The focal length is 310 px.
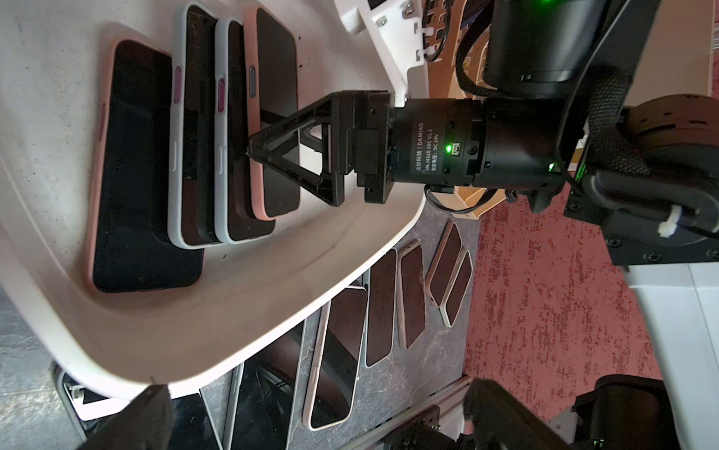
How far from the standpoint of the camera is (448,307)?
0.65 m

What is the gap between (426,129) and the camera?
207 mm

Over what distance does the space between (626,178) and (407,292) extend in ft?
1.17

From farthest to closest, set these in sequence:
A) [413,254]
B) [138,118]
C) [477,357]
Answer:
[477,357], [413,254], [138,118]

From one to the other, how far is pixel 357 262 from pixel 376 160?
0.10 m

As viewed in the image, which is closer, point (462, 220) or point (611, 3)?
point (611, 3)

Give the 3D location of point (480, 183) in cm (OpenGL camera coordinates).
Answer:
(7.7, 2.6, -21.7)

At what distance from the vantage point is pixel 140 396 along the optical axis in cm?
8.0

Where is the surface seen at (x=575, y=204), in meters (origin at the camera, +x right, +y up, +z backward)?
(0.122, 0.011, -0.197)

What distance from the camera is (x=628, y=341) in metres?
0.69

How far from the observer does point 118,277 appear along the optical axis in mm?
178

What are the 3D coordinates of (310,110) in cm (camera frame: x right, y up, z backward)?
(-3.3, 7.1, -20.2)

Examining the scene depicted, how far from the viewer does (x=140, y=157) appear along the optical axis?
18.5 cm

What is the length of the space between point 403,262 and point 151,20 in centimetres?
40.0

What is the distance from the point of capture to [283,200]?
25.4cm

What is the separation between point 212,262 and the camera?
23.9cm

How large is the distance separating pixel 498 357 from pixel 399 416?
0.38 metres

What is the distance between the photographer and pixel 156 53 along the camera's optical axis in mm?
187

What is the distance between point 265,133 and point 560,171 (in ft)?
0.62

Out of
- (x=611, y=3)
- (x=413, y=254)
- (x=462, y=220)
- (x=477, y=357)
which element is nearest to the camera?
(x=611, y=3)

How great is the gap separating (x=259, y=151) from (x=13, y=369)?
0.18m

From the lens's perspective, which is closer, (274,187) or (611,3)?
(611,3)

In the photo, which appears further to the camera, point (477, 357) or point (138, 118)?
point (477, 357)
